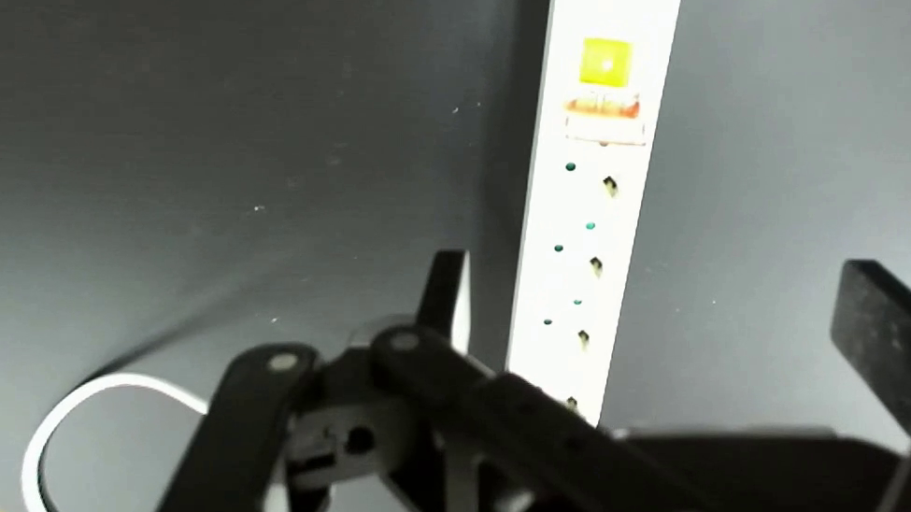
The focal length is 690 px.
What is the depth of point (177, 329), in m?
0.369
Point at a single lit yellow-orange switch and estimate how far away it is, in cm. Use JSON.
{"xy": [605, 63], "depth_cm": 28.2}
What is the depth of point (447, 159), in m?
0.334
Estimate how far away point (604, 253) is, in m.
0.322
